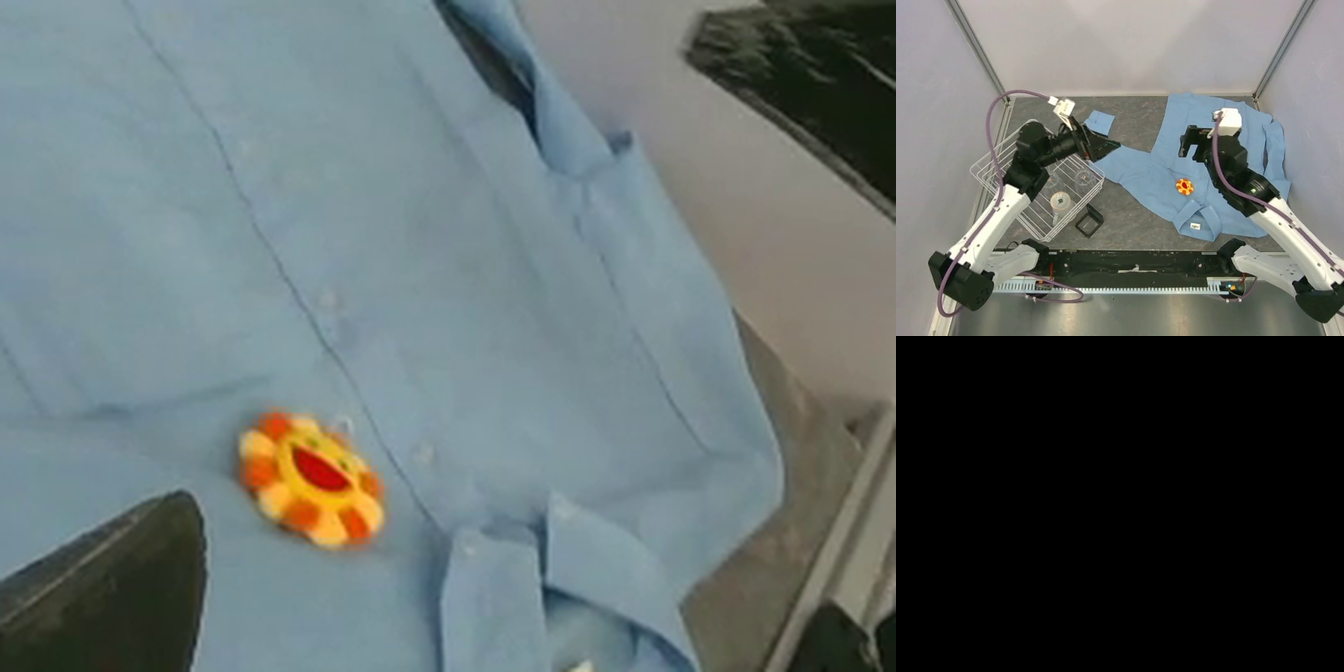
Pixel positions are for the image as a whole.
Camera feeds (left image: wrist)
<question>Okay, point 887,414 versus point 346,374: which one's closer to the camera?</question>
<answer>point 346,374</answer>
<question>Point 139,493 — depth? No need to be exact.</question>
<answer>51 centimetres</answer>
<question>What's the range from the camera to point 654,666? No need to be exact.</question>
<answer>59 centimetres</answer>
